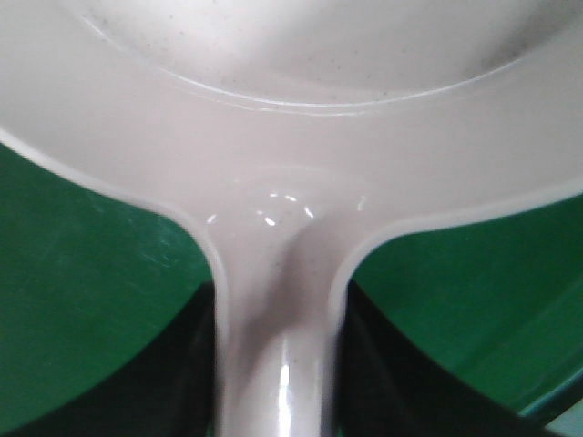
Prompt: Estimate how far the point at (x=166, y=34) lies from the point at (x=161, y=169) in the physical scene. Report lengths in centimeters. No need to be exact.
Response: 6

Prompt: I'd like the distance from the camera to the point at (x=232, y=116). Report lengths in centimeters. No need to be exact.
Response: 14

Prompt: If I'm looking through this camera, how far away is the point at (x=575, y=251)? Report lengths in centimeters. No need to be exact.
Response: 17

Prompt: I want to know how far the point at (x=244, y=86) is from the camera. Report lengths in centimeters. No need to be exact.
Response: 15

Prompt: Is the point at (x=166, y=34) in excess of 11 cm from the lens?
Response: Yes.

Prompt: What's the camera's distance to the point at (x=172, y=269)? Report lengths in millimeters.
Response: 203

